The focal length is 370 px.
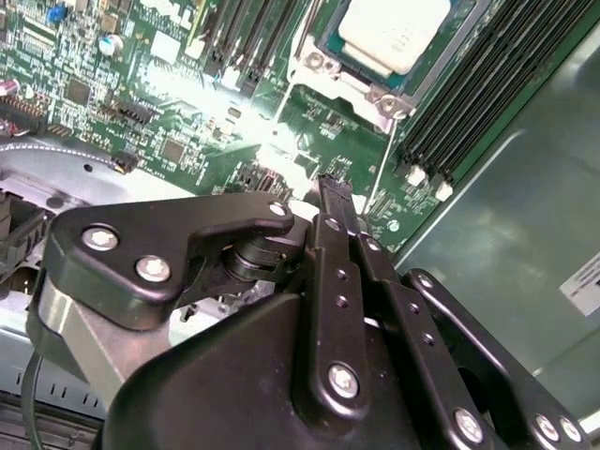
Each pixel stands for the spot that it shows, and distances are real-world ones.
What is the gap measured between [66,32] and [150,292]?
191 millimetres

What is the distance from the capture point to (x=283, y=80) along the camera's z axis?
0.201m

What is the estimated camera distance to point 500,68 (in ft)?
0.634

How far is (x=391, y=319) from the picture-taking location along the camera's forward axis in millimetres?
91

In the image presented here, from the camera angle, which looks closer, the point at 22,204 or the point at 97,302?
the point at 97,302

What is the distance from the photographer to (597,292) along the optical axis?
0.130 m

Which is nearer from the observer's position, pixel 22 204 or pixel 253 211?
pixel 253 211

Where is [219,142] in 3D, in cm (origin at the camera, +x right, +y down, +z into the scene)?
(-4.7, -4.8, 22.1)

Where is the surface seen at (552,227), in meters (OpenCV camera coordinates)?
(0.110, 0.002, 0.159)

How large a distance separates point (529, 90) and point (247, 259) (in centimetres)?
18.7

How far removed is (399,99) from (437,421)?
0.566 feet

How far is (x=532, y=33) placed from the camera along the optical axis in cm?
18.5

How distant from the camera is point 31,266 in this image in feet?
0.699

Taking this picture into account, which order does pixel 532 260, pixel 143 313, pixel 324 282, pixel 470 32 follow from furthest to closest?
1. pixel 470 32
2. pixel 532 260
3. pixel 324 282
4. pixel 143 313

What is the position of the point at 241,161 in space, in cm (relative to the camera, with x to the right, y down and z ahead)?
(-3.5, -3.7, 22.7)

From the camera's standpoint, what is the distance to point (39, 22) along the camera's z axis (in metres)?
0.187

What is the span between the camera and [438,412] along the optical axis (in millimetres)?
66

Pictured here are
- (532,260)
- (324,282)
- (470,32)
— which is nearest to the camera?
(324,282)

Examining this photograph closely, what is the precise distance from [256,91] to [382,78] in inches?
2.67

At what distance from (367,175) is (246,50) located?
0.100m

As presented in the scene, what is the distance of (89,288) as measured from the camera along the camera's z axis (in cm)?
6.6

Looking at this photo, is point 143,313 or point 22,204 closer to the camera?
point 143,313

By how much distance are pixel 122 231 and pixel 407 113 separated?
0.174 metres
